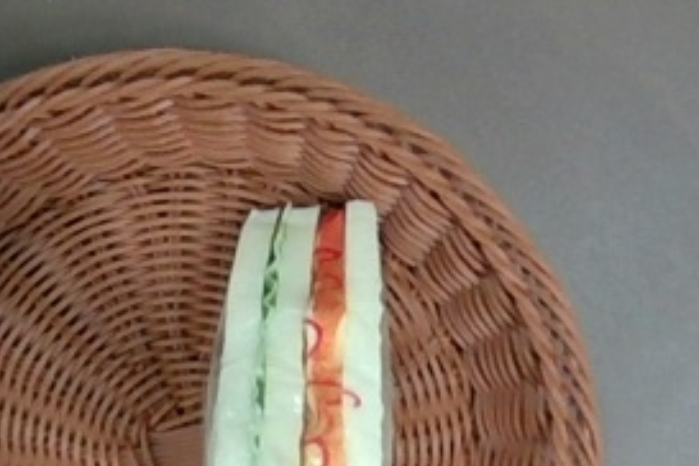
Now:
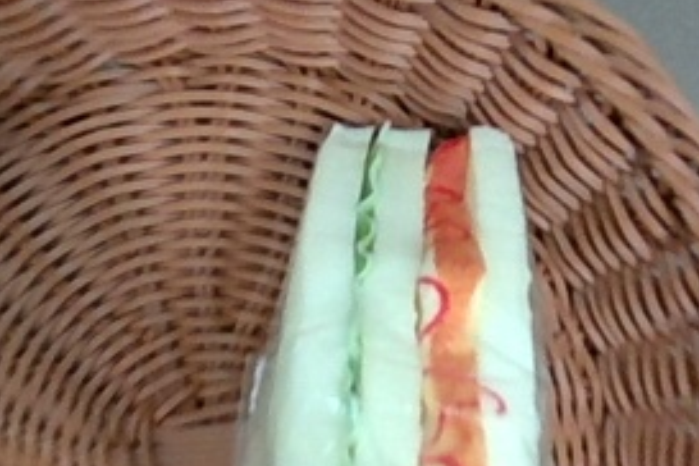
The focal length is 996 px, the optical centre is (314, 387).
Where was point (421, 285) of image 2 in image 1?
[305, 324]
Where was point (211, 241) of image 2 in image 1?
[176, 298]
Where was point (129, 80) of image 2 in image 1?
[108, 190]
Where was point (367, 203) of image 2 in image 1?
[272, 268]
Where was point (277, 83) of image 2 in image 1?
[212, 181]
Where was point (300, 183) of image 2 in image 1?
[232, 252]
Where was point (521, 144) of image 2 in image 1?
[383, 210]
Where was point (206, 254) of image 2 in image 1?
[173, 307]
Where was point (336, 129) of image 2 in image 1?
[253, 212]
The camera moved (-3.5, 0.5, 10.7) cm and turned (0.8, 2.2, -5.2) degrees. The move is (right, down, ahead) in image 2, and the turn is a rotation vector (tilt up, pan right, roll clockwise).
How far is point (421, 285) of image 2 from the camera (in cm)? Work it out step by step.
Same point in image 1: (305, 324)
Lens distortion: small
Without the rotation = (305, 324) rotated by (-0.8, -2.2, 5.2) degrees = (272, 336)
Shift in x = 272 - 421 = -149 px
Pixels from centre = 272 - 314 = -42 px
Depth = (focal length * move right - pixels from centre * move ahead) / shift = (996 * (-3.5) - (-42) * 10.7) / (-149) = (-3486 - (-449.4)) / (-149) = -3036.6 / (-149) = 20.4 cm
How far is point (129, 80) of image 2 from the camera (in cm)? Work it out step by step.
Same point in image 1: (108, 190)
Lens distortion: small
Without the rotation = (108, 190) rotated by (-0.8, -2.2, 5.2) degrees = (87, 183)
Shift in y = 183 - 80 = 103 px
Pixels from centre = 183 - 387 = -204 px
Depth = (focal length * move down - pixels from centre * move ahead) / shift = (996 * 0.5 - (-204) * 10.7) / 103 = (498 - (-2182.8)) / 103 = 2680.8 / 103 = 26.0 cm
